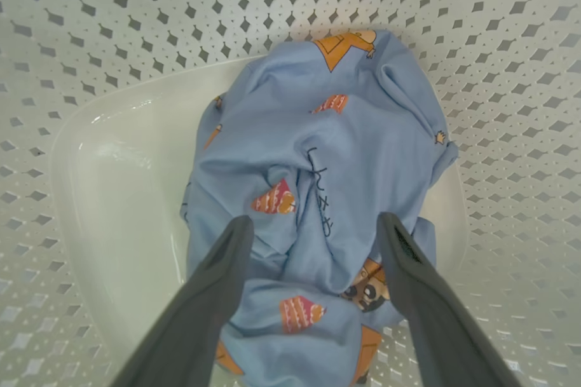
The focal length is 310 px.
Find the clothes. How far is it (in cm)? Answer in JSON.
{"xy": [325, 156], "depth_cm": 13.6}
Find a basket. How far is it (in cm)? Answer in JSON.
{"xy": [45, 42], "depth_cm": 10.9}
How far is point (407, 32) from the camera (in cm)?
17.6
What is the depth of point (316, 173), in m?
0.13
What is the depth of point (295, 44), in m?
0.15
